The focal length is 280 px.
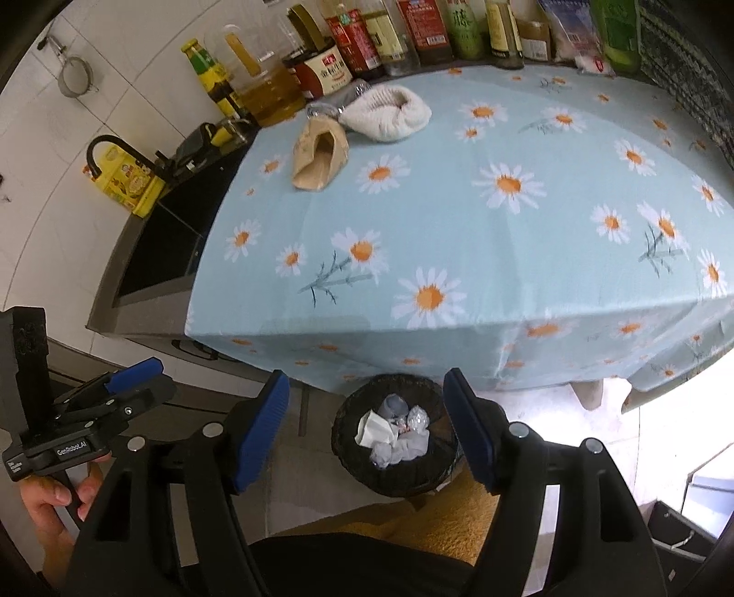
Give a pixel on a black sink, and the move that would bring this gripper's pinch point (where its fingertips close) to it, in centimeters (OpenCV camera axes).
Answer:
[165,239], offset (-55.3, -21.9, 50.1)

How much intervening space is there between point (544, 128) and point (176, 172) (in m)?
0.813

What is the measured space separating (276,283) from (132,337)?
0.395m

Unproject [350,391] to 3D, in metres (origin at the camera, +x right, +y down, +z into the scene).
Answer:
(-0.031, 0.210, 0.660)

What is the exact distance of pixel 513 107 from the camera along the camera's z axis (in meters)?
0.249

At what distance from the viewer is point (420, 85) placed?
1.091 ft

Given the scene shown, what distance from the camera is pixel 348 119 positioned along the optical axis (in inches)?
10.24

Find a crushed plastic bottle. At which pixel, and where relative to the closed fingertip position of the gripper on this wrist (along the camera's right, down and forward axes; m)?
[330, 106], offset (-0.041, -0.281, 0.154)

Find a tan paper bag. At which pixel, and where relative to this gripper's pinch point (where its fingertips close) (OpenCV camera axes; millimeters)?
(320, 153), offset (-50, -208, 156)

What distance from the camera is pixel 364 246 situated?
0.806ft

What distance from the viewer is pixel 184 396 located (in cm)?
74.9

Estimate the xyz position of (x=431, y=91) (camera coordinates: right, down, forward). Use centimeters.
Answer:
(10.0, -31.2, 31.5)

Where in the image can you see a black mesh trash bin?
(394,436)

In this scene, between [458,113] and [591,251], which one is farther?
[458,113]

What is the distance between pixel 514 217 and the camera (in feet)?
0.661

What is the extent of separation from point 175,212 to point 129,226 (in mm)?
152

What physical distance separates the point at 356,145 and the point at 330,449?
3.523 ft

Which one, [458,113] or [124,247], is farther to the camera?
[124,247]

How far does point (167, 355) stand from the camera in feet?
2.312

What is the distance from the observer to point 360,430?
1.817ft

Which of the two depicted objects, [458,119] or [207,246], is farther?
[207,246]
